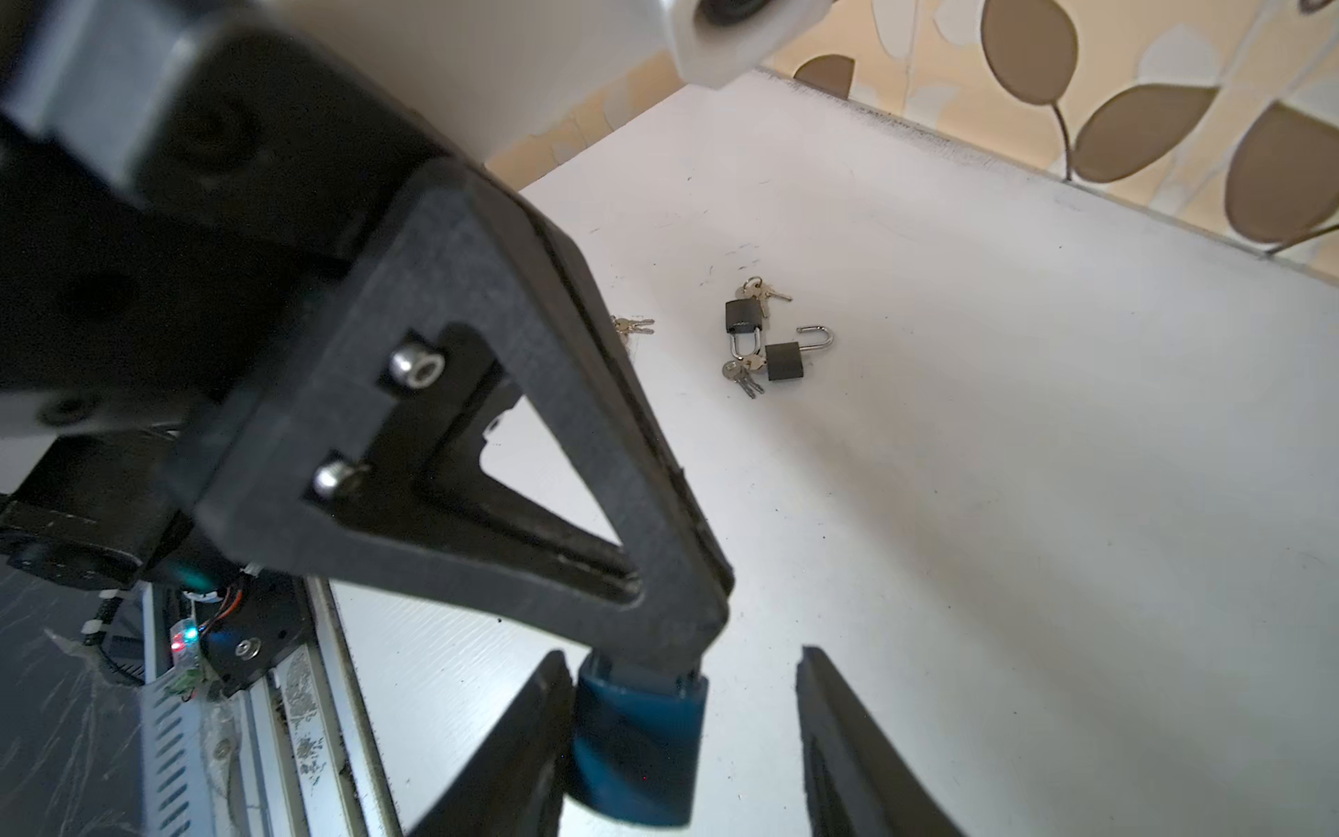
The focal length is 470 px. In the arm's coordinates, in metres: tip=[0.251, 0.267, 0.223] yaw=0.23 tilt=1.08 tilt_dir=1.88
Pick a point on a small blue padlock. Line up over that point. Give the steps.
Small blue padlock: pixel (637, 747)
Going straight down, the gripper lands at: (681, 674)
Error right in the image ≈ -0.007 m
Error up in the image ≈ -0.012 m
Image right, in the arm's axes = (cos(yaw), sin(yaw)) = (cos(0.23), sin(0.23)) = (0.974, 0.228)
Image up, in the arm's axes = (-sin(yaw), cos(yaw)) = (-0.228, 0.974)
Move = error right · image right + error up · image up = -0.007 · (0.974, 0.228) + (-0.012) · (-0.228, 0.974) = (-0.004, -0.013) m
Target = tip + move = (0.251, 0.267) + (-0.004, -0.013) = (0.247, 0.254) m
Distance to move = √((-0.004)² + (-0.013)²) = 0.014 m
Lined up before moving (within 0.02 m)? 0.014 < 0.02, so yes
